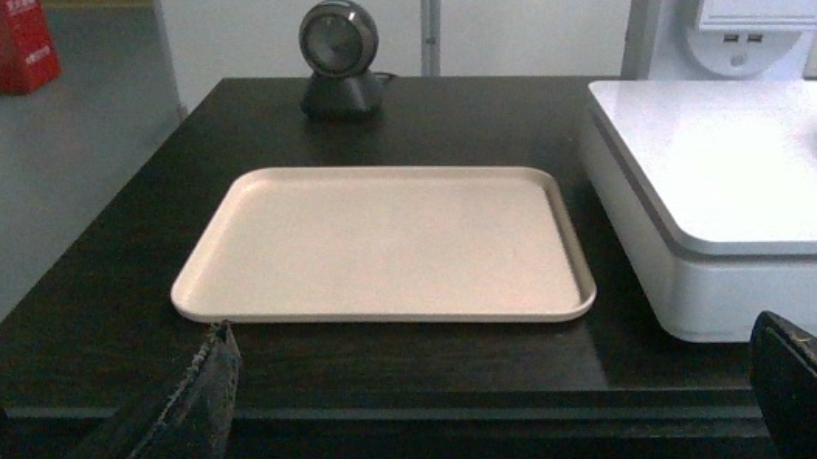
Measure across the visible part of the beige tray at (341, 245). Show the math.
Actual span ≈ 30.1 cm
Opposite edges: (197, 245), (579, 245)
Span in the image = 579 - 197 = 382 px
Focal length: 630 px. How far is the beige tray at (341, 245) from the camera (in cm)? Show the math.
Distance from the camera = focal length * actual span / span in the image = 630 * 30.1 / 382 = 49.6 cm
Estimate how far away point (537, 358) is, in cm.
39.9
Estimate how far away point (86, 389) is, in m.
0.380
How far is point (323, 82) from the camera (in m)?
0.740
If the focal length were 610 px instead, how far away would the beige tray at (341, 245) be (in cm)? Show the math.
Distance from the camera = focal length * actual span / span in the image = 610 * 30.1 / 382 = 48.1 cm
